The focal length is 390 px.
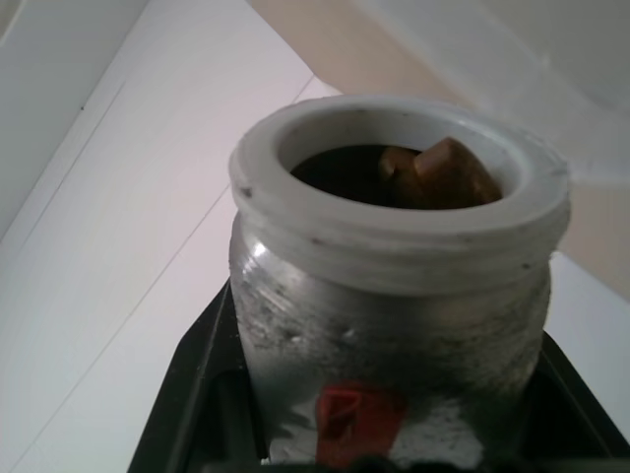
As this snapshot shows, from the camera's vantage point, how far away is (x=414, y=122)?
2.53 inches

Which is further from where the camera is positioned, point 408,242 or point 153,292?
point 153,292

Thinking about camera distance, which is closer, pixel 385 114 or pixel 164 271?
pixel 385 114

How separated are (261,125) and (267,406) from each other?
4.5 centimetres

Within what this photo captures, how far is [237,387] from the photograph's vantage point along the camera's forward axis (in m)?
0.061

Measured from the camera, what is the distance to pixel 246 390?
0.061 metres

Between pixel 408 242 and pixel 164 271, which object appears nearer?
pixel 408 242

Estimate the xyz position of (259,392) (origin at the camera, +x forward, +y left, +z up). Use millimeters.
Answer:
(62, 9, -25)

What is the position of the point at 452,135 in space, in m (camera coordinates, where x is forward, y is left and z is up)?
(0.064, -0.022, 0.017)

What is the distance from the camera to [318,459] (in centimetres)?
6.1

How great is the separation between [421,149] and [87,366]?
3.215 ft

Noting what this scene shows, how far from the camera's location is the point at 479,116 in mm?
64

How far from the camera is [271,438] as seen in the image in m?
0.064

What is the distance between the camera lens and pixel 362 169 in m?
0.069

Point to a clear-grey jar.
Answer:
(394, 325)

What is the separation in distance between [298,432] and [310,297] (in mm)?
23

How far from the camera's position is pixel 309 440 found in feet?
0.199
